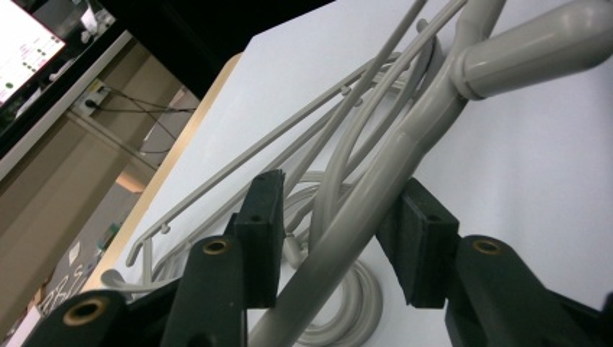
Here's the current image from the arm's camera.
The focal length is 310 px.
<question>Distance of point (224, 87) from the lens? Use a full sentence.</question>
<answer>Point (224, 87) is at a depth of 0.56 meters.</answer>
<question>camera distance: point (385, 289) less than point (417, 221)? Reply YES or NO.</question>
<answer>NO.</answer>
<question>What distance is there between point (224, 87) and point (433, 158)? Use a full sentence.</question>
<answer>Point (433, 158) lies at a distance from point (224, 87) of about 0.42 meters.</answer>
